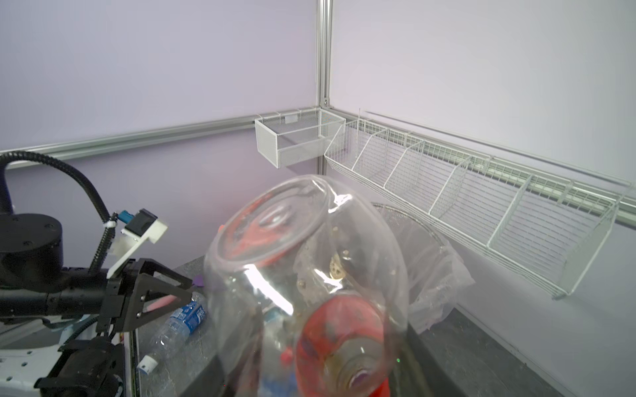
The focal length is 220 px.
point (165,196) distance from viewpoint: 65 cm
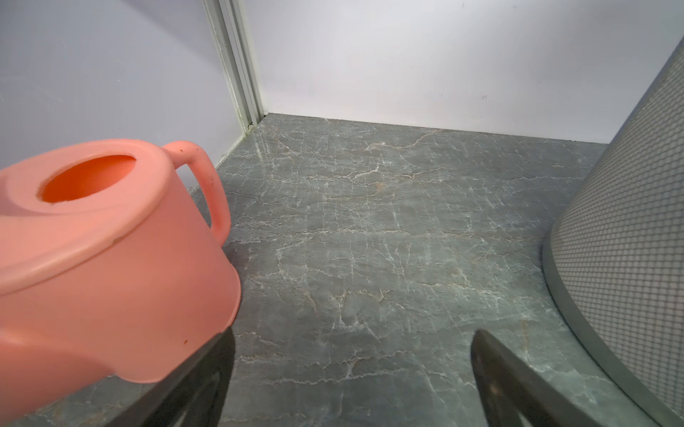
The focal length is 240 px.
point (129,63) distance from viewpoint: 26 cm
